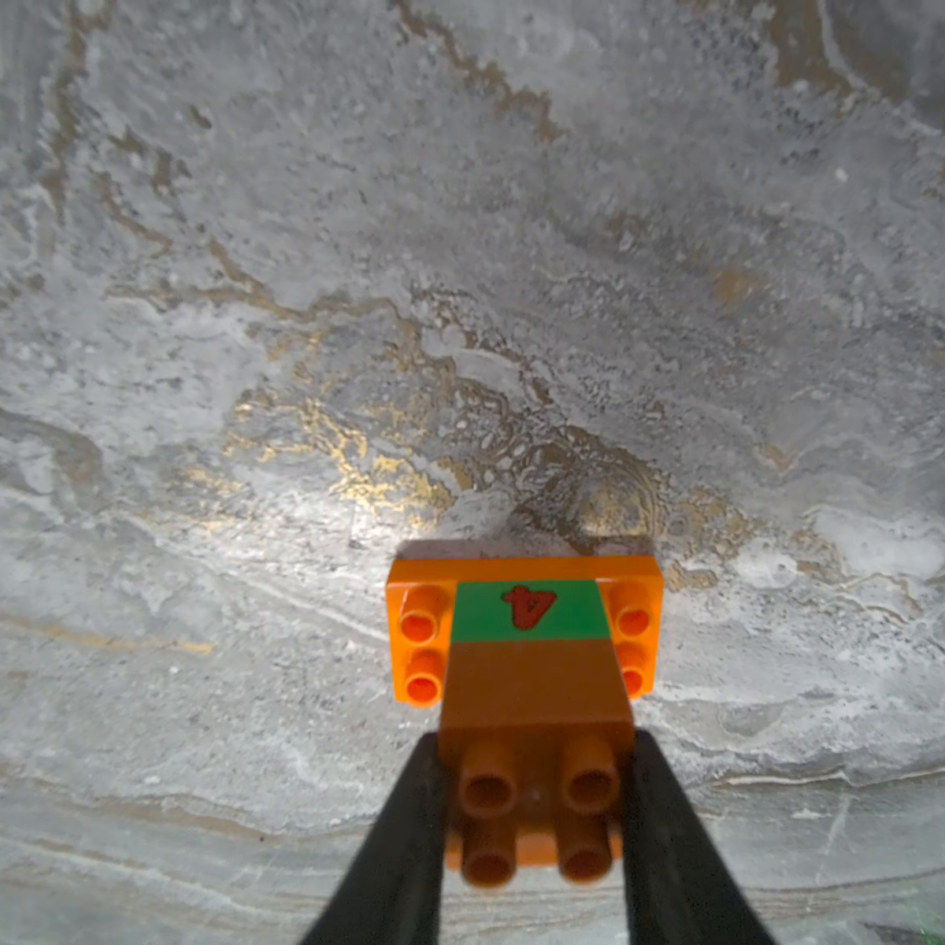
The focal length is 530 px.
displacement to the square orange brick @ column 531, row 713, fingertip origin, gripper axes left: 0.2 cm / up: 1.7 cm / back: 0.4 cm
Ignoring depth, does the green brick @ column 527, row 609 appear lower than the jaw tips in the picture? no
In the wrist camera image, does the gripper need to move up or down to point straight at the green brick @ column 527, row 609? up
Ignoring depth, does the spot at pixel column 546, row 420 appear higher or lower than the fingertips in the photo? higher
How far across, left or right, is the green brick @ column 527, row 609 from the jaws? left: 0.4 cm
